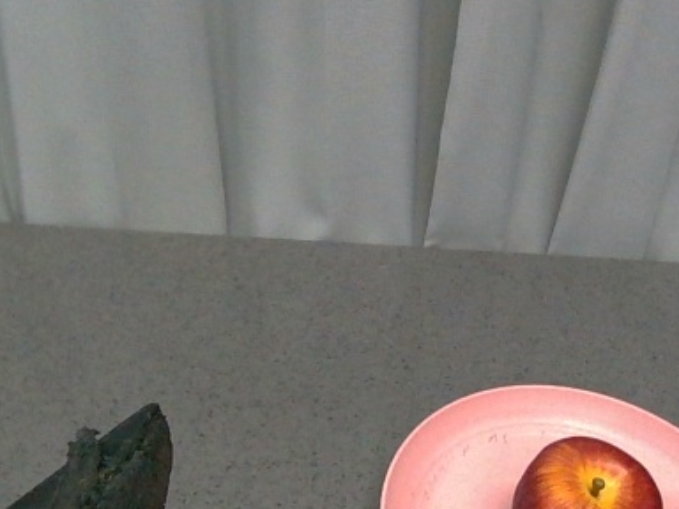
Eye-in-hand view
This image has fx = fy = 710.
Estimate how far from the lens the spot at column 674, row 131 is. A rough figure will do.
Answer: 62 centimetres
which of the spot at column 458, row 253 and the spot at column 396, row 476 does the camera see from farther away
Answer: The spot at column 458, row 253
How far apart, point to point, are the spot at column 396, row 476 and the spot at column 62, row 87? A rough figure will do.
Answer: 46 centimetres
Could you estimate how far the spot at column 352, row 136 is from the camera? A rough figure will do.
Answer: 66 centimetres
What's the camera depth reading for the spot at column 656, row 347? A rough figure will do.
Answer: 57 centimetres
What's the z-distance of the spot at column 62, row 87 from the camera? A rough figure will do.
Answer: 65 centimetres
